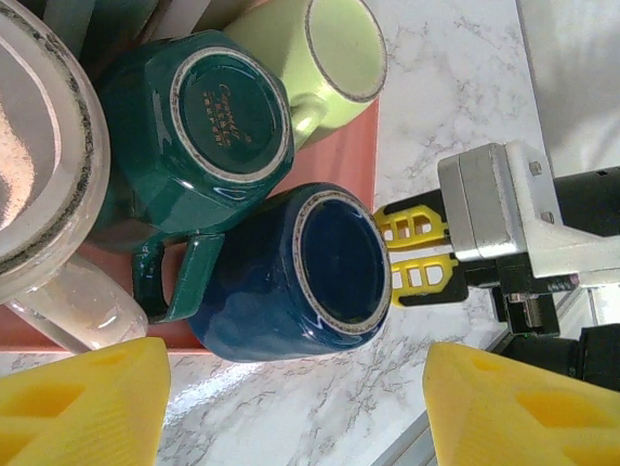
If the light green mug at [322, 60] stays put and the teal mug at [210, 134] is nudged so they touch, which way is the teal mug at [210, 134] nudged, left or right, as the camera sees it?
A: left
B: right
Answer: B: right
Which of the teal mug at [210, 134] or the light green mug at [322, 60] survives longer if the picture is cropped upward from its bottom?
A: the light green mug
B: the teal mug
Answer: A: the light green mug
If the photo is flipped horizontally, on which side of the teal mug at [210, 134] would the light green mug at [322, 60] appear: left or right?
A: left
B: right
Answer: A: left
